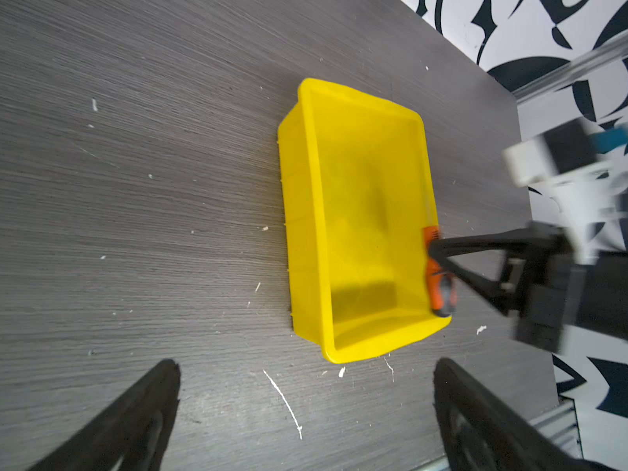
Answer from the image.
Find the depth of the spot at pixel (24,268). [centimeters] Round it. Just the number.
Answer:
17
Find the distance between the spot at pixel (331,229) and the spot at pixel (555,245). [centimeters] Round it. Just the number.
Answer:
19
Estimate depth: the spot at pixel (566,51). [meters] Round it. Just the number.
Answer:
0.66
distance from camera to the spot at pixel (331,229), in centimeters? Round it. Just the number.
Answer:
31
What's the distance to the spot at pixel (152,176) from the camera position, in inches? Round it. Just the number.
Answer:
9
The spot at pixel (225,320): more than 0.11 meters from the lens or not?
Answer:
Yep
